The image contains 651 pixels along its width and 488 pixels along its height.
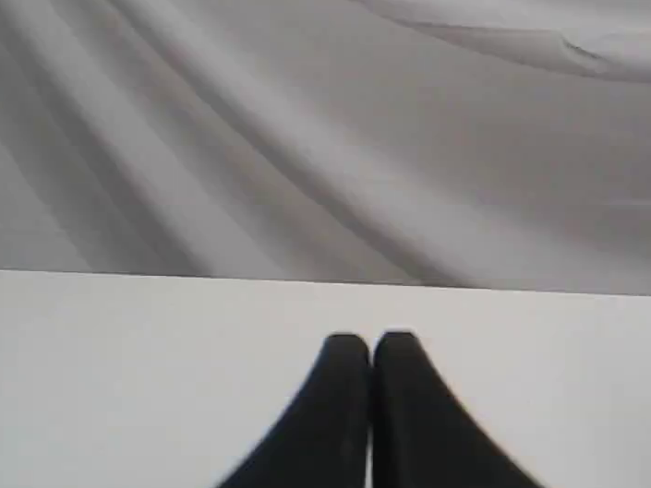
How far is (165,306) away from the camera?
697 mm

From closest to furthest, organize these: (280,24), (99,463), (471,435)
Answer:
(471,435) < (99,463) < (280,24)

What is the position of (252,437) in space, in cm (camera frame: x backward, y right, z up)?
(-52.8, -4.5, -12.0)

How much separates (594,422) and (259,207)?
0.775m

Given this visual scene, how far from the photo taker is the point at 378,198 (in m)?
1.231

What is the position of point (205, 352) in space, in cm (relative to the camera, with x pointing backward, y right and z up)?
(-62.7, -8.8, -8.0)

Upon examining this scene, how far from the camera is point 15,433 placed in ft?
1.768

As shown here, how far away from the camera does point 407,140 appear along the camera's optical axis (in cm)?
119.1

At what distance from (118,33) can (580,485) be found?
0.890m

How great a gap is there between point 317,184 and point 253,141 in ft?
0.372

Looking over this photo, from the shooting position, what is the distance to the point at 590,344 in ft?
2.019

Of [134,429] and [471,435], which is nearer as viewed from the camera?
[471,435]

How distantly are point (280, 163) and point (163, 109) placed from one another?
0.180m

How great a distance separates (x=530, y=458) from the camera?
49.7cm

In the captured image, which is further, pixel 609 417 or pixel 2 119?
pixel 2 119

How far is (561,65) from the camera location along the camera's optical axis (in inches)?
44.85

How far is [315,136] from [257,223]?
162 mm

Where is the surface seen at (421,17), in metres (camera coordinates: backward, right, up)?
(-1.112, 0.130, 0.308)

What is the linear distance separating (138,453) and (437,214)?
0.793m

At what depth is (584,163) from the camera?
47.37 inches

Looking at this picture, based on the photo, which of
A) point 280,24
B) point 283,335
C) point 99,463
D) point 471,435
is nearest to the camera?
point 471,435

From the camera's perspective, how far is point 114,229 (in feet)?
4.112
